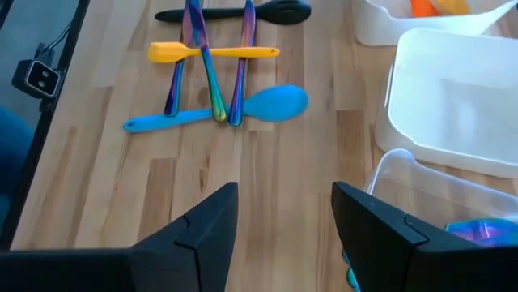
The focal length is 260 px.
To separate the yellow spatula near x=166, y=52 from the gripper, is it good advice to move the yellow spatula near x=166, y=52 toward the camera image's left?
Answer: yes
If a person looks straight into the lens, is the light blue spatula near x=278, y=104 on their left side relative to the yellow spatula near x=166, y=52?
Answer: yes
